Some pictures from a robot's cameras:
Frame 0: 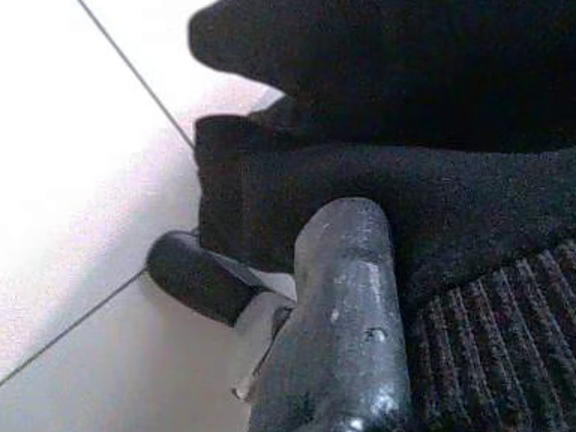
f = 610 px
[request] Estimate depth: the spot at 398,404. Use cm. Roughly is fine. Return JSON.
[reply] {"estimate_cm": 6}
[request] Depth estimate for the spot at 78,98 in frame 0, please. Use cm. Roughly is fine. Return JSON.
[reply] {"estimate_cm": 62}
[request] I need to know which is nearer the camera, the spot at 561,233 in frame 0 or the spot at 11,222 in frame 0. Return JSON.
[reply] {"estimate": "spot at 561,233 in frame 0"}
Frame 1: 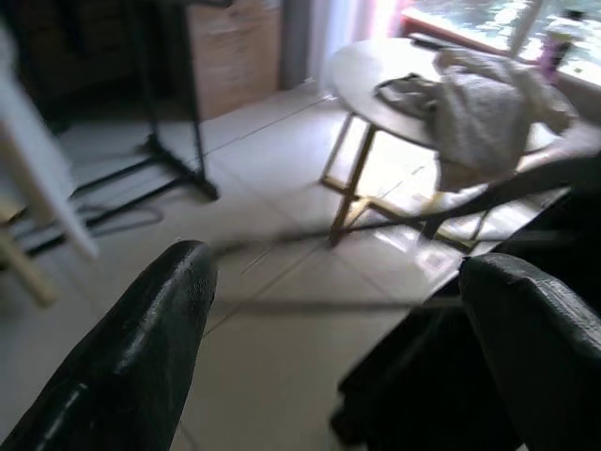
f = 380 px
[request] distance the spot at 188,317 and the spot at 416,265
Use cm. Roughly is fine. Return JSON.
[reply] {"estimate_cm": 110}
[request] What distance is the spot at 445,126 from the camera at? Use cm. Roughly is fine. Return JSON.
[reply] {"estimate_cm": 76}
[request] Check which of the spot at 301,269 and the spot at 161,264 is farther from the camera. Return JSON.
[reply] {"estimate": "spot at 301,269"}
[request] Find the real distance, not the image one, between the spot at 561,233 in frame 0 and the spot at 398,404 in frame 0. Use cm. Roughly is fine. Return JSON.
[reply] {"estimate_cm": 3}
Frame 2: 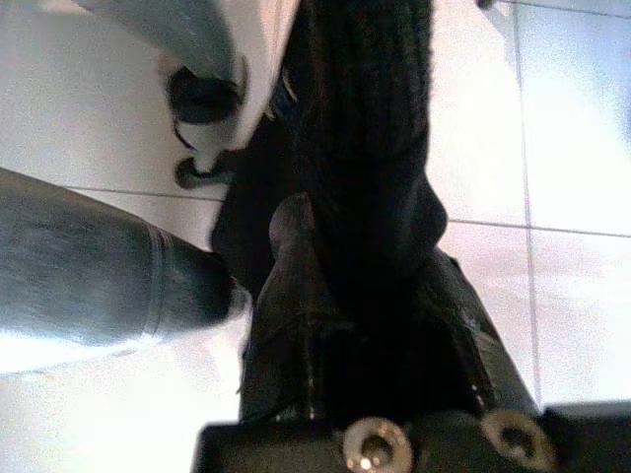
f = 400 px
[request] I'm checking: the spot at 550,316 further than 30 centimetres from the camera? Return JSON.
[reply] {"estimate": true}
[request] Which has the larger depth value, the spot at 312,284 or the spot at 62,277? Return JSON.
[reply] {"estimate": "spot at 62,277"}
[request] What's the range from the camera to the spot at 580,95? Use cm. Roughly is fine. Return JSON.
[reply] {"estimate_cm": 85}
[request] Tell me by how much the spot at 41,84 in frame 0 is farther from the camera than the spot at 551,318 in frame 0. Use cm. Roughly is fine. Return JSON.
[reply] {"estimate_cm": 54}
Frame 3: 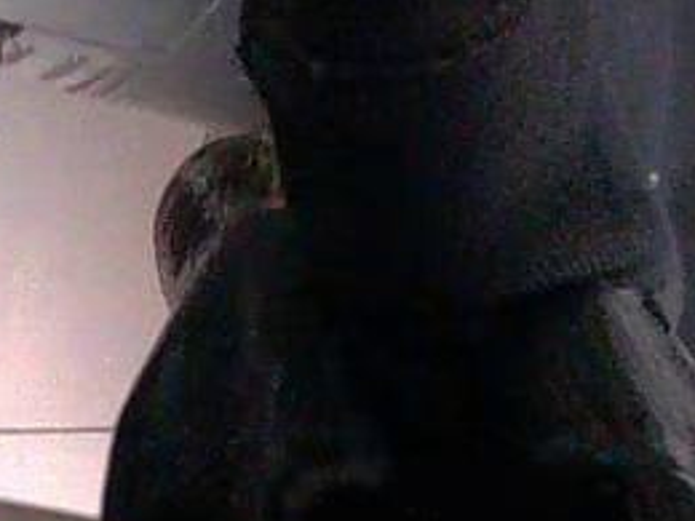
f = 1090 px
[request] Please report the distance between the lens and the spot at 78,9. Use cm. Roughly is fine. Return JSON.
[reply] {"estimate_cm": 29}
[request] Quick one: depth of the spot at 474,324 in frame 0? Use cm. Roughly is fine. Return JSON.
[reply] {"estimate_cm": 7}
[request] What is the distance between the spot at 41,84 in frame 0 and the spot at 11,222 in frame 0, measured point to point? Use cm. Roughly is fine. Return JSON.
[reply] {"estimate_cm": 13}
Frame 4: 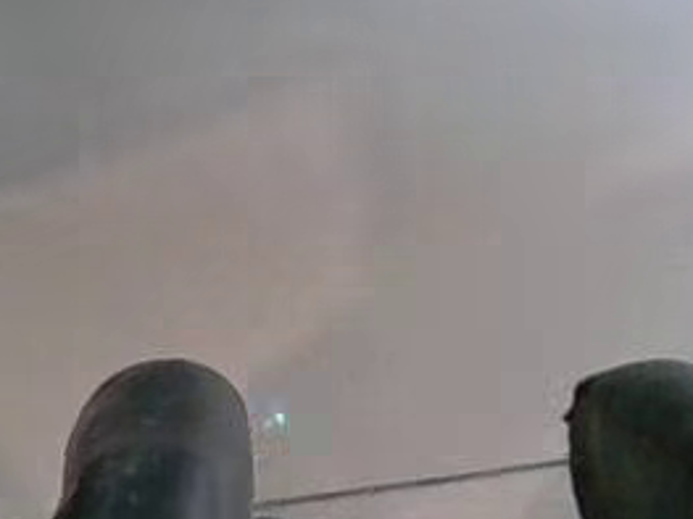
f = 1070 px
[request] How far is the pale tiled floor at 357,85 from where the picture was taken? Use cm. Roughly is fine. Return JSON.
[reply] {"estimate_cm": 59}
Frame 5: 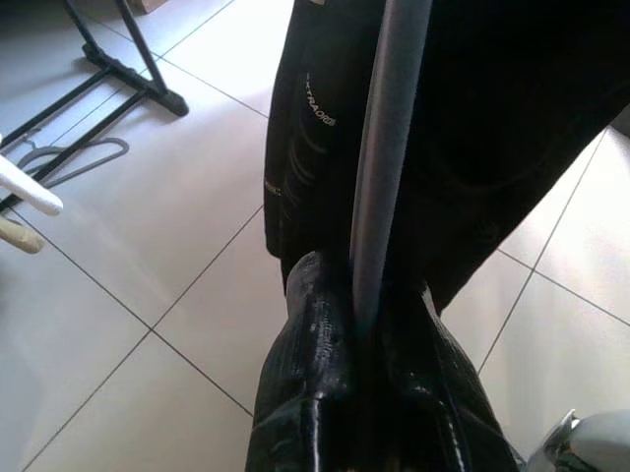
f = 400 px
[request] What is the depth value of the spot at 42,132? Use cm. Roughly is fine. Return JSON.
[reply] {"estimate_cm": 101}
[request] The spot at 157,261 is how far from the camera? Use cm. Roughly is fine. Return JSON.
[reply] {"estimate_cm": 87}
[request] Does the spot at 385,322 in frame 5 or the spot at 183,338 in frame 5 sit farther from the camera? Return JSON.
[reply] {"estimate": "spot at 183,338 in frame 5"}
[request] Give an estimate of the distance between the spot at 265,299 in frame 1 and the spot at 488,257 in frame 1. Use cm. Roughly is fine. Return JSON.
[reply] {"estimate_cm": 92}
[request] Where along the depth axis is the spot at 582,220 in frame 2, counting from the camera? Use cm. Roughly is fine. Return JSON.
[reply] {"estimate_cm": 79}
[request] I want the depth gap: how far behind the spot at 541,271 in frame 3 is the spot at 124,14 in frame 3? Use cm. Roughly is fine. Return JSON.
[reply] {"estimate_cm": 23}
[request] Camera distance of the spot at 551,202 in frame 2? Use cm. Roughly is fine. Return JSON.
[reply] {"estimate_cm": 80}
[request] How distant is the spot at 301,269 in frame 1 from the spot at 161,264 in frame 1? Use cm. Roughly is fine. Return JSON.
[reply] {"estimate_cm": 98}
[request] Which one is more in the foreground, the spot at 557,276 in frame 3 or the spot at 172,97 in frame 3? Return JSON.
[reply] {"estimate": "spot at 557,276 in frame 3"}
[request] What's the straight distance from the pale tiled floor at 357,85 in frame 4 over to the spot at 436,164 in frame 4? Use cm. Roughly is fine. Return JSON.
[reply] {"estimate_cm": 6}
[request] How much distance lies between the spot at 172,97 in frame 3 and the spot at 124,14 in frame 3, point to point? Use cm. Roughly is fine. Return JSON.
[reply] {"estimate_cm": 4}
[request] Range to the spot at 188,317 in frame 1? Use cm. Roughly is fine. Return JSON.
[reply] {"estimate_cm": 8}
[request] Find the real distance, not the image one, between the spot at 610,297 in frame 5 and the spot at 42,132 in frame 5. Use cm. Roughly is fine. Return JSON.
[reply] {"estimate_cm": 138}
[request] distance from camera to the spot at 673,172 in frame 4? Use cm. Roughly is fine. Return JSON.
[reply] {"estimate_cm": 61}
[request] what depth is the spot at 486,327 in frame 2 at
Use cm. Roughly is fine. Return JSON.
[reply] {"estimate_cm": 6}
